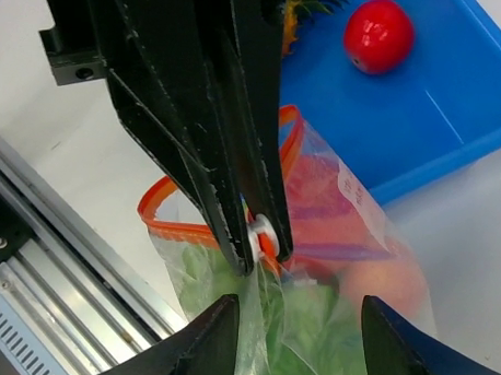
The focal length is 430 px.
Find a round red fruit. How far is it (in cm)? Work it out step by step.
Pixel: (379, 35)
Endpoints: (354, 13), (401, 60)
Span in pixels = sqrt((401 - 354)**2 + (60 - 13)**2) = 66 px
Actual span ~ 7.6 cm
Distance from the camera = focal length * actual span / span in pixels = 430 * 7.6 / 66 = 49.5 cm
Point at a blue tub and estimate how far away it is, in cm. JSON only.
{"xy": [466, 95], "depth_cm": 46.4}
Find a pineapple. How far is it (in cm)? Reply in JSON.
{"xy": [301, 4], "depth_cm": 50.5}
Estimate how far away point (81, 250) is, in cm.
52.5
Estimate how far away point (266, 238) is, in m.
0.142
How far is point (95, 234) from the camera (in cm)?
52.9
